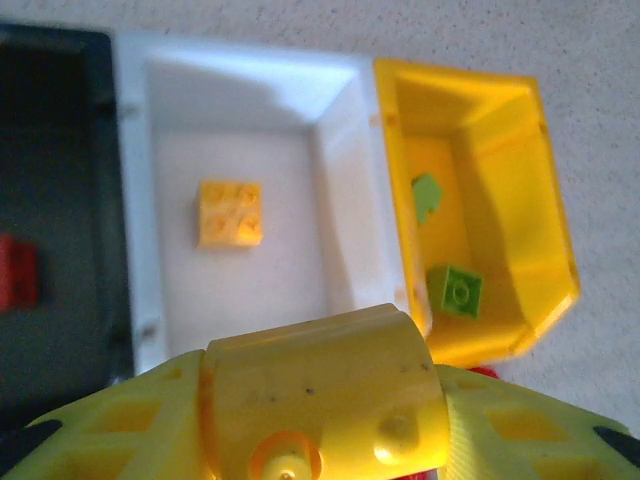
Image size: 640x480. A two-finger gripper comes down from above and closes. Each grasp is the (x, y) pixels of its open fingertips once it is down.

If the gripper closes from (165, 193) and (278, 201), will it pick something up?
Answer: No

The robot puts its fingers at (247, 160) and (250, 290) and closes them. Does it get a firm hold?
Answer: Yes

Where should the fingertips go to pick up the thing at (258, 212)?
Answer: [[222, 279], [228, 170]]

